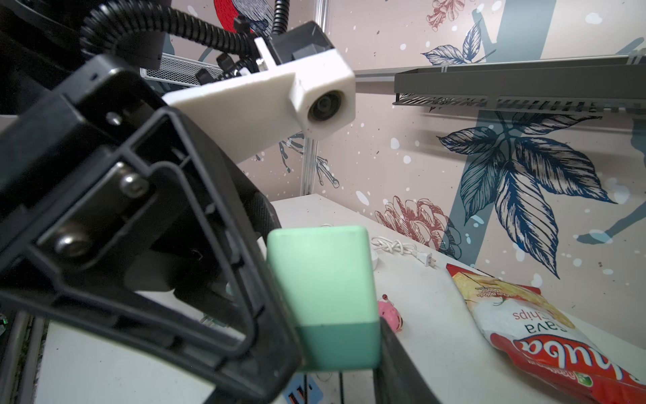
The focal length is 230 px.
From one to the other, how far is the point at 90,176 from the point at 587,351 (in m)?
0.487

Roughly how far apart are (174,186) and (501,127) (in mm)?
648

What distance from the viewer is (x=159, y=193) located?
68 mm

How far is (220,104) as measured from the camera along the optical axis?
0.104 meters

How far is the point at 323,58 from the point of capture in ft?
0.350

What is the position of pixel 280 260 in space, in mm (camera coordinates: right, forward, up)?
(-15, 83, -21)

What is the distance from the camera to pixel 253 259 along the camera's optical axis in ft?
0.209

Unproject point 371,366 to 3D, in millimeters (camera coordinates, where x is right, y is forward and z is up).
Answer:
(16, 74, -51)

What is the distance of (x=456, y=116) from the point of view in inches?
22.53

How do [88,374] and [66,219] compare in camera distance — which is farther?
[88,374]

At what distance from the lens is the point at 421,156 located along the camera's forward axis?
0.644 meters

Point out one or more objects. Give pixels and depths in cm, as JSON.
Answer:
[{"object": "red bag", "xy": [545, 336], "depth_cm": 30.2}]

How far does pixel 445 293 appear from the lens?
0.455m

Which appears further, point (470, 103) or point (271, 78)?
point (470, 103)

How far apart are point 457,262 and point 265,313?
2.059 feet

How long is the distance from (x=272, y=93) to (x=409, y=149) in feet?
2.070

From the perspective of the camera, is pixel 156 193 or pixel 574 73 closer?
pixel 156 193

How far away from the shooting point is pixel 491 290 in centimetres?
39.5
